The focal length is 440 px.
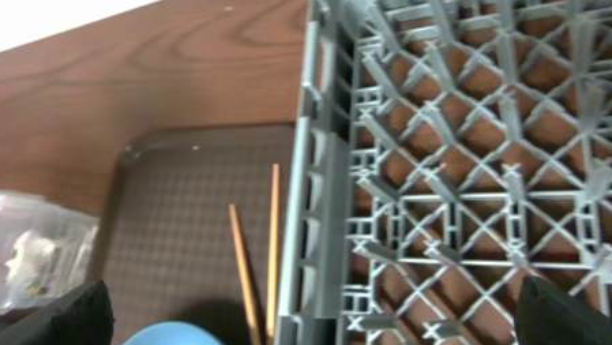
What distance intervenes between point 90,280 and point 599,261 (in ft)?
1.819

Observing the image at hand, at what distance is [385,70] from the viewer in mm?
383

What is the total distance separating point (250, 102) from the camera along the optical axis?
53.5 centimetres

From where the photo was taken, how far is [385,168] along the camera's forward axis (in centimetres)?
42.1

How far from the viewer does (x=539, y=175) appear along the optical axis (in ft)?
1.142

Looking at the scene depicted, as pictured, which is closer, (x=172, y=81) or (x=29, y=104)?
(x=172, y=81)

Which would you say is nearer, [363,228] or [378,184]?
[378,184]

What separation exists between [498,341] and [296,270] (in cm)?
16.5

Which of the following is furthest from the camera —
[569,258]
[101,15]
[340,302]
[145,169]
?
[101,15]

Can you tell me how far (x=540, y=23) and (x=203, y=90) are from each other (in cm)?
39.7

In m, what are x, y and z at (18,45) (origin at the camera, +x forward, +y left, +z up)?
(0.870, 0.566, 0.250)

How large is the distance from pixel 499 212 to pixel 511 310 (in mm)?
76

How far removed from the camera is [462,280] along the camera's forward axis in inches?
14.24

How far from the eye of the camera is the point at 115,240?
572 millimetres

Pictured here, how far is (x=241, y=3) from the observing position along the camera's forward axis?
1.954 feet

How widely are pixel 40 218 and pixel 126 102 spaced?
0.691 ft

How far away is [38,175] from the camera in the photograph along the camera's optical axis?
70.3 cm

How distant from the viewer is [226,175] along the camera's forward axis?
1.688 feet

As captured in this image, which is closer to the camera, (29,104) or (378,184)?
(378,184)

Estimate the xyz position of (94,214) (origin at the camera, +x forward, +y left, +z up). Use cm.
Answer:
(61.0, 28.7, -5.7)

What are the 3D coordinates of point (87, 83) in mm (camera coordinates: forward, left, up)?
(713, 351, 143)

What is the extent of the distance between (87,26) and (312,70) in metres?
0.566

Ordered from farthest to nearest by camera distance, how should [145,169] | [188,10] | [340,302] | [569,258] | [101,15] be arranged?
[101,15]
[188,10]
[145,169]
[340,302]
[569,258]
